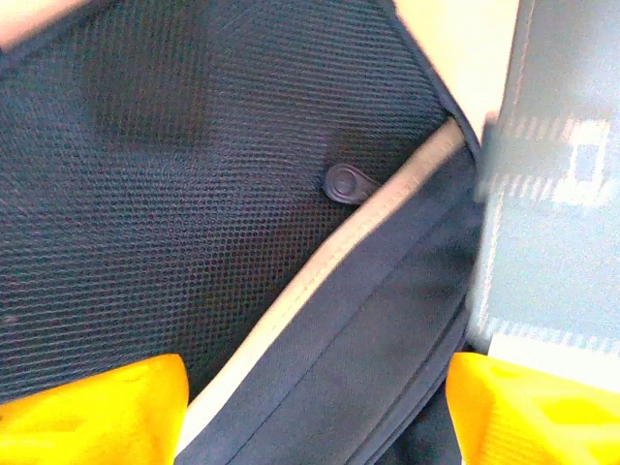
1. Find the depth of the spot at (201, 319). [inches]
approximately 4.4 inches
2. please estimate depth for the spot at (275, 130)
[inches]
approximately 4.7 inches
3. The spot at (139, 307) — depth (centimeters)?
approximately 10.6 centimeters
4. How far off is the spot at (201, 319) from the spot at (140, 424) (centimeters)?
approximately 4.2 centimeters
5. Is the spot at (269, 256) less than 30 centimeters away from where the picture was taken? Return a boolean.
true
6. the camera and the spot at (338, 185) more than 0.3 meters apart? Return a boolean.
false
